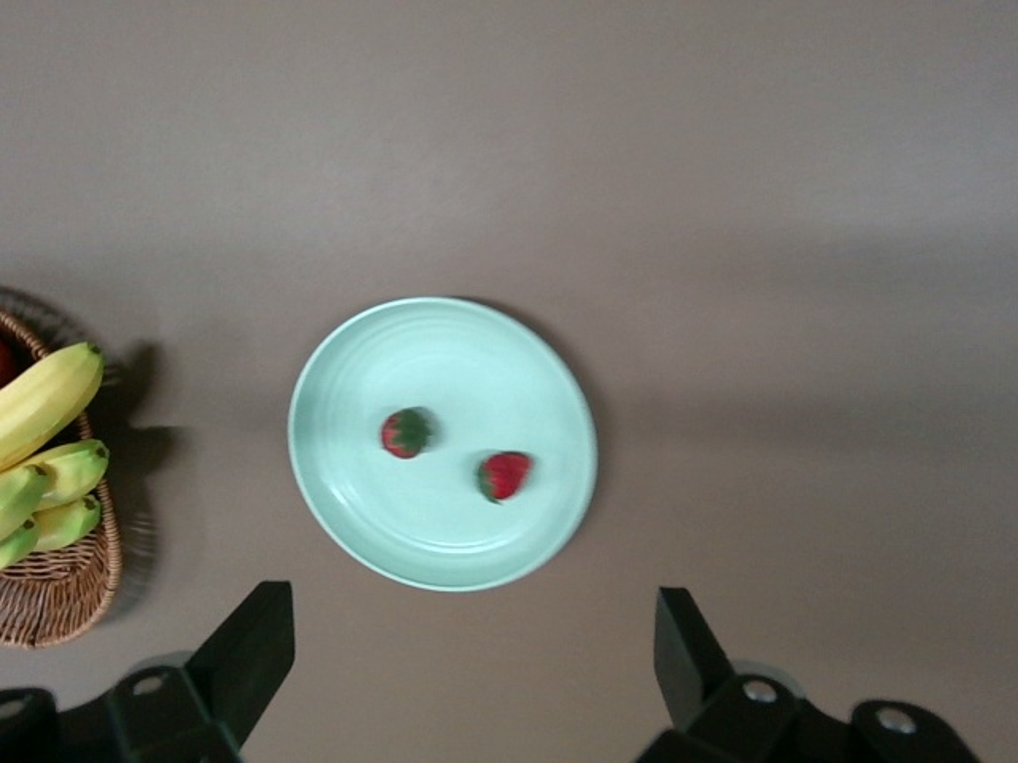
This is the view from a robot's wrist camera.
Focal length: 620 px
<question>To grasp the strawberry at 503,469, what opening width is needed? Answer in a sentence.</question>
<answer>It measures about 36 millimetres.</answer>
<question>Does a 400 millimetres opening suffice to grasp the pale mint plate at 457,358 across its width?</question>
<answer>Yes</answer>
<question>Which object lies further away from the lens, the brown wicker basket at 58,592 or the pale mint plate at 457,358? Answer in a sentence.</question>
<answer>It would be the brown wicker basket.</answer>
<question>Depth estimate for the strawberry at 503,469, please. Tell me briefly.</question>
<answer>Approximately 391 millimetres.</answer>
